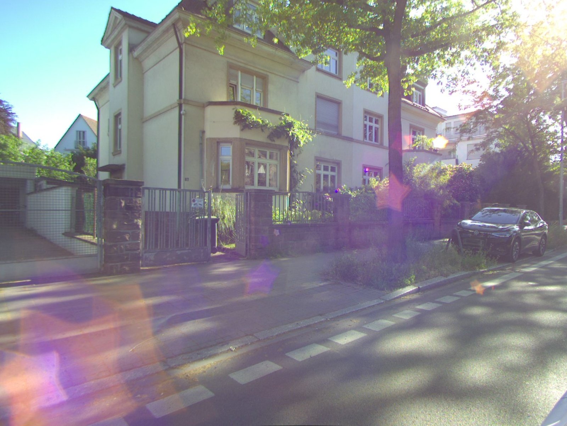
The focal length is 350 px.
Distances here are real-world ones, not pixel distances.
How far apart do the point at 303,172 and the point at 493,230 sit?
29.5 ft

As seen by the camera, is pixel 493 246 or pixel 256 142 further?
pixel 256 142

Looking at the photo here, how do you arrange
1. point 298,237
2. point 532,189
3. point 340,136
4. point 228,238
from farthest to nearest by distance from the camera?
point 532,189, point 340,136, point 228,238, point 298,237

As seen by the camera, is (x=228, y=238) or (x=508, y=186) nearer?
(x=228, y=238)

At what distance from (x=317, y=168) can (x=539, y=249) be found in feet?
33.2

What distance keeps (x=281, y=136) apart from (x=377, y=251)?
7.68 m

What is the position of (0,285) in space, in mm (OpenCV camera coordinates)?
(-4644, 1144, 6053)

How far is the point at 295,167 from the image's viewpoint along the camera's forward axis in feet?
54.5

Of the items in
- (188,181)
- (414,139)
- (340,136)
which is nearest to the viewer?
(188,181)

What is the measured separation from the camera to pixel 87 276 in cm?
685

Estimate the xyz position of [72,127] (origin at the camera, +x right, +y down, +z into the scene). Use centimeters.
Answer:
(-3185, -1239, 5476)

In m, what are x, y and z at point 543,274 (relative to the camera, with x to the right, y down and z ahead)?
(6.21, 1.40, 8.10)

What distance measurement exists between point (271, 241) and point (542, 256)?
927cm

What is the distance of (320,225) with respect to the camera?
10.9 metres

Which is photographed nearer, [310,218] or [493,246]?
[493,246]

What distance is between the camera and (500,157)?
27402mm

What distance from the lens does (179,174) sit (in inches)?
527

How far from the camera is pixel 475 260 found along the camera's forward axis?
29.1 ft

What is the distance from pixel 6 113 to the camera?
1603 inches

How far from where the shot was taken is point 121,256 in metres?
7.15

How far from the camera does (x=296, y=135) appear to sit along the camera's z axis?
48.3 ft

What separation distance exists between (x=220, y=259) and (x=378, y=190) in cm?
655

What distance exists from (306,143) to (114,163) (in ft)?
28.8
